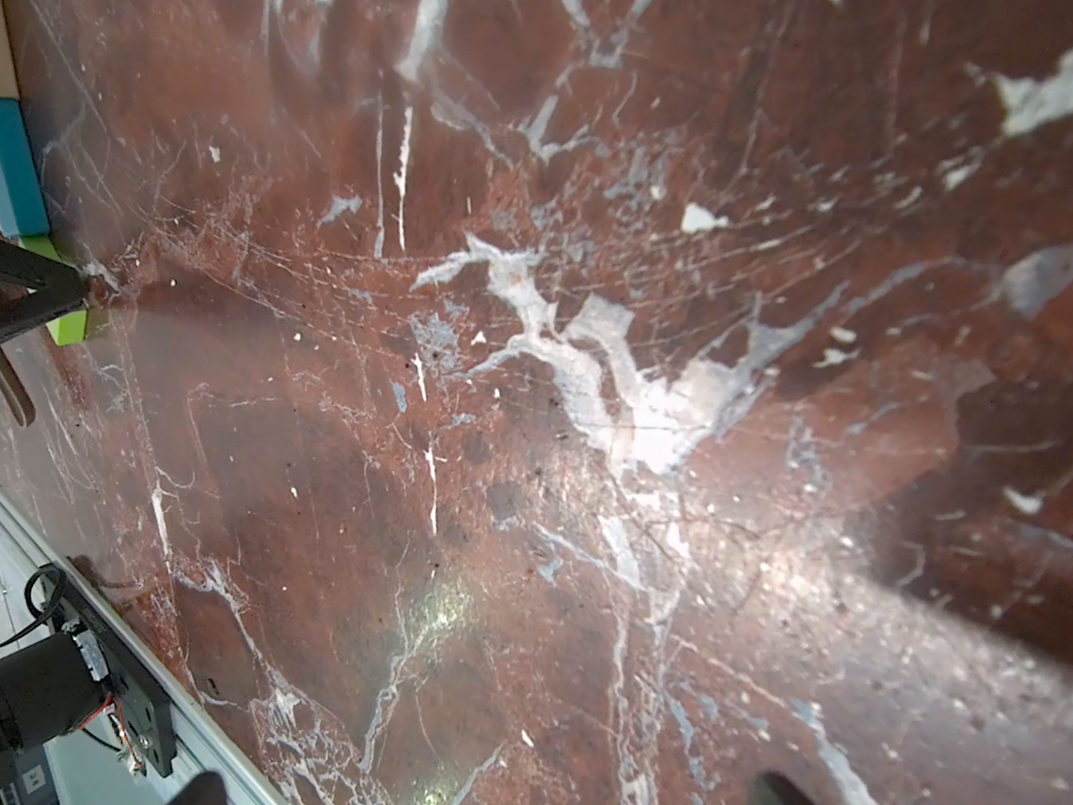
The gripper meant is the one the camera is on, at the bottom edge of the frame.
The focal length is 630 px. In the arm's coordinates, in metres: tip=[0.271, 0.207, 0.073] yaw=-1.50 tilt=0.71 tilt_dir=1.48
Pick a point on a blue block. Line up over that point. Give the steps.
Blue block: pixel (6, 153)
Going straight down, the gripper lands at: (681, 592)
Offset right in the picture ≈ -0.357 m
Offset up in the picture ≈ 0.092 m
Picture right, in the arm's axes = (cos(yaw), sin(yaw)) = (cos(-1.50), sin(-1.50)) = (0.071, -0.997)
Picture up, in the arm's axes = (-sin(yaw), cos(yaw)) = (0.997, 0.071)
Move = offset right · picture right + offset up · picture up = -0.357 · (0.071, -0.997) + 0.092 · (0.997, 0.071) = (0.066, 0.362) m
Goal = tip + move = (0.271, 0.207) + (0.066, 0.362) = (0.337, 0.569) m
Length of the move = √(0.066² + 0.362²) = 0.368 m
Lined up to begin with (within 0.02 m)? 0.368 ≥ 0.02, so no
